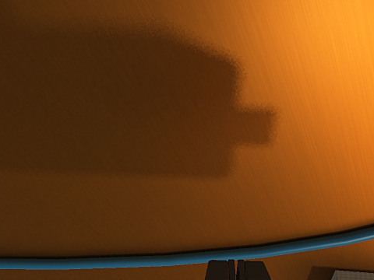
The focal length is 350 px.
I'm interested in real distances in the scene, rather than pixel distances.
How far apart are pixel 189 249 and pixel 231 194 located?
0.045 meters

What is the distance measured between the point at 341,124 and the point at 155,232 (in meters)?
0.105

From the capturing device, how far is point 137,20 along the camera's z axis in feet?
0.403

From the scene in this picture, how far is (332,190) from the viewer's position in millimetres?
157

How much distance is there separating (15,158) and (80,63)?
5.9 centimetres

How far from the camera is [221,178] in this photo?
158 millimetres

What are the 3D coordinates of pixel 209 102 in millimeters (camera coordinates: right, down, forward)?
(9, -15, 138)

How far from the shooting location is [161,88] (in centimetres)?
13.6

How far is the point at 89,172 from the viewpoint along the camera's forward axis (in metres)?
0.161

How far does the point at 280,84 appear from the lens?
5.17 inches

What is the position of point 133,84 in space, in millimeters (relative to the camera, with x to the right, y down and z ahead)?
(-21, -22, 136)

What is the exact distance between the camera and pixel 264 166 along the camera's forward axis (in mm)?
153

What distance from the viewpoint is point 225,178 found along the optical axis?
0.158m

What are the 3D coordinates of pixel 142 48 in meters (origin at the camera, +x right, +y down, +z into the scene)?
(-0.016, -0.034, 0.128)

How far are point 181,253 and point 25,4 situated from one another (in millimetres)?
137

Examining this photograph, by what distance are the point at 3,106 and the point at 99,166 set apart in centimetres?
4.6

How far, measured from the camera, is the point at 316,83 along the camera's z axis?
0.426 ft

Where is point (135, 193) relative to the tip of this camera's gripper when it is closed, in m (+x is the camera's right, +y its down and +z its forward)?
(-0.039, -0.013, 0.064)

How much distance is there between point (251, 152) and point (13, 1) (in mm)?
106
